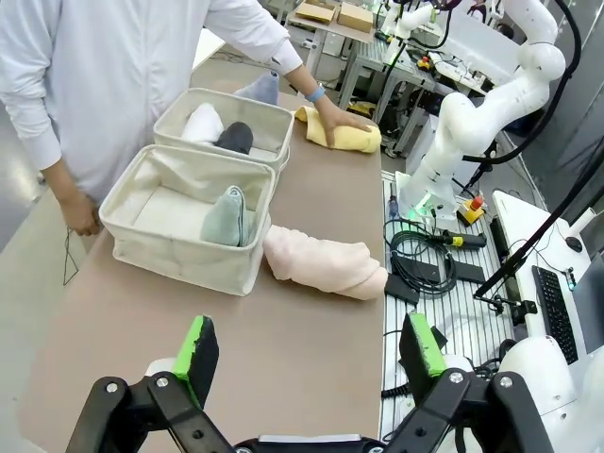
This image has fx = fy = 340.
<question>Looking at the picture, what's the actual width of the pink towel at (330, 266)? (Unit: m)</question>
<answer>approximately 0.093 m</answer>
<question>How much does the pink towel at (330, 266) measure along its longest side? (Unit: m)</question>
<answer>approximately 0.234 m</answer>
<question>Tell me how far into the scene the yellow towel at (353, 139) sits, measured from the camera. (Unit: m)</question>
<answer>approximately 0.963 m</answer>
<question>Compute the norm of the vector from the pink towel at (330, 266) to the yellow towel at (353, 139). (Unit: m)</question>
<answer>approximately 0.500 m</answer>
